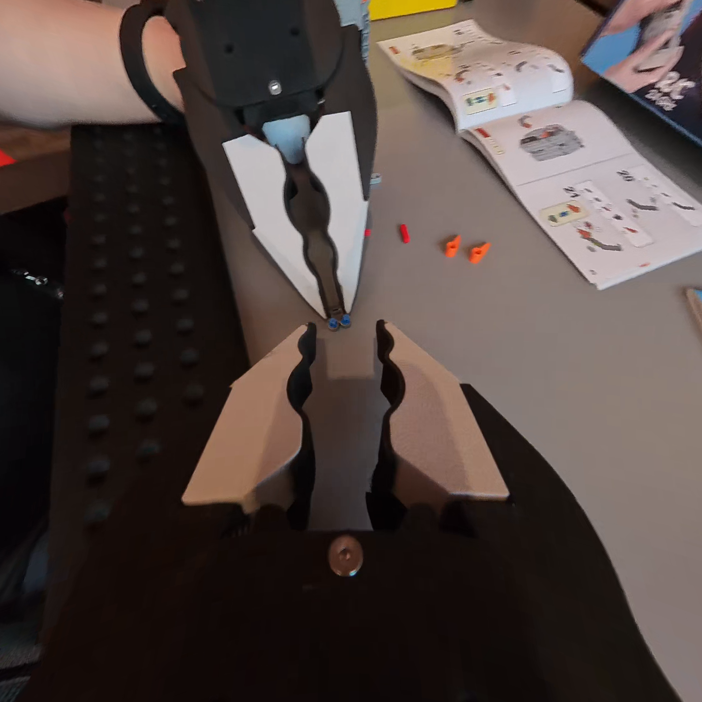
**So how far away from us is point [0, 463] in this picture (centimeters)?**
18.9 centimeters

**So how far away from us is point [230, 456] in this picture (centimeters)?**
7.2 centimeters

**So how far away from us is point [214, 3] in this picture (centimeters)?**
12.5 centimeters

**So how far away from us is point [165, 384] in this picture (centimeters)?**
15.6 centimeters

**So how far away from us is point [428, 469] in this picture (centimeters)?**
6.8 centimeters

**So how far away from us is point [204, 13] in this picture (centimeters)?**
12.6 centimeters

